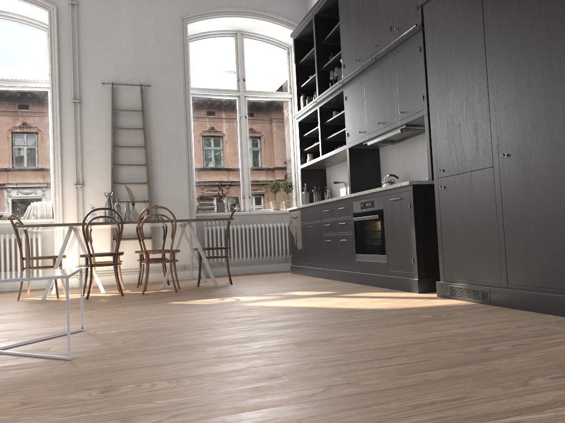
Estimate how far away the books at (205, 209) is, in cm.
745.1
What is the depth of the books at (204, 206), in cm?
747.1
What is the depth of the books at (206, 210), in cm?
744.9
